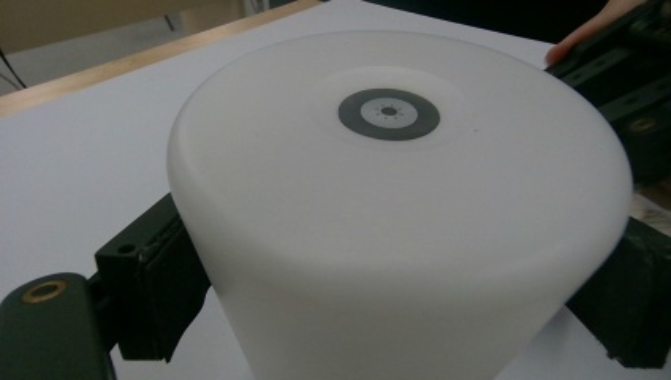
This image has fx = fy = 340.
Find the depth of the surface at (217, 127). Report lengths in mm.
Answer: 64 mm
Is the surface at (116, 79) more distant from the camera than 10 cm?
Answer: yes
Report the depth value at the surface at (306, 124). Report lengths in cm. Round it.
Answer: 6 cm
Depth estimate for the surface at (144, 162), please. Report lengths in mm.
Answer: 241 mm
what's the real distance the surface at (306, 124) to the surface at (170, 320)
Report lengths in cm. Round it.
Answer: 5 cm
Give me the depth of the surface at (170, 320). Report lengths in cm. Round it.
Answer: 7 cm
